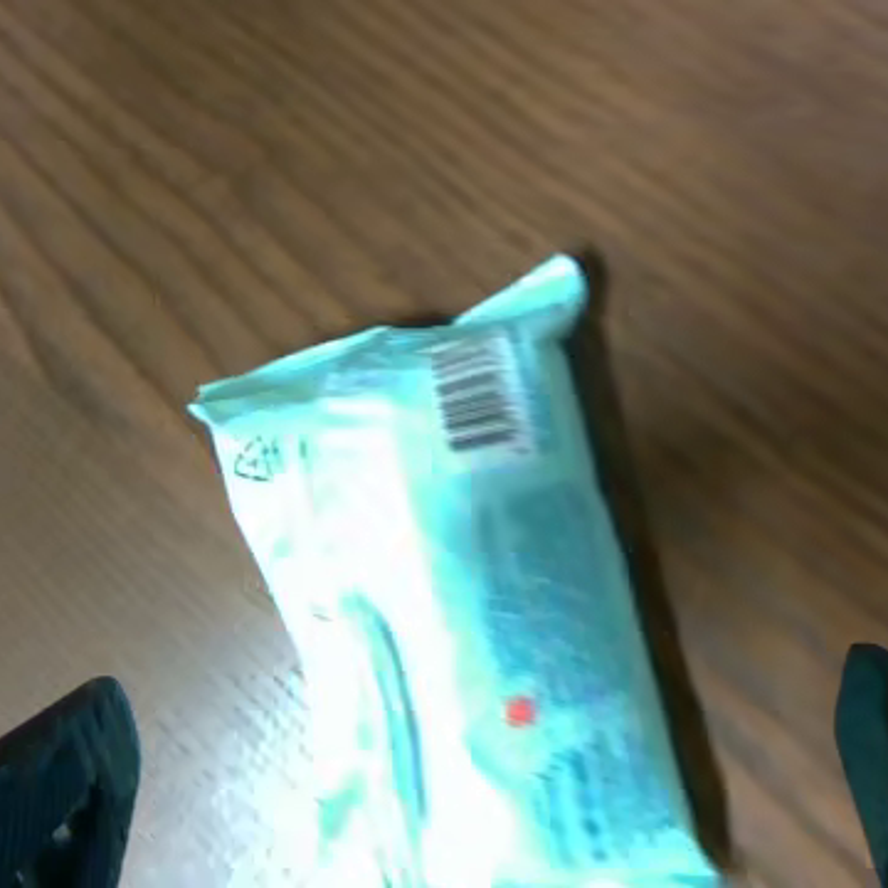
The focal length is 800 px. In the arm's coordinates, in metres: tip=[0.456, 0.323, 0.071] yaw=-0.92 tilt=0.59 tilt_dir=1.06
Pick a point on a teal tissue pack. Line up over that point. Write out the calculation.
Teal tissue pack: pixel (403, 447)
Spot straight below the gripper: (531, 672)
Offset right in the picture ≈ -0.022 m
Offset up in the picture ≈ 0.039 m
Picture right, in the arm's axes = (cos(yaw), sin(yaw)) = (cos(-0.92), sin(-0.92)) = (0.606, -0.796)
Picture up, in the arm's axes = (-sin(yaw), cos(yaw)) = (0.796, 0.606)
Move = offset right · picture right + offset up · picture up = -0.022 · (0.606, -0.796) + 0.039 · (0.796, 0.606) = (0.018, 0.041) m
Target = tip + move = (0.456, 0.323) + (0.018, 0.041) = (0.474, 0.364) m
Length of the move = √(0.018² + 0.041²) = 0.045 m
Lined up before moving (within 0.02 m)? 0.045 ≥ 0.02, so no
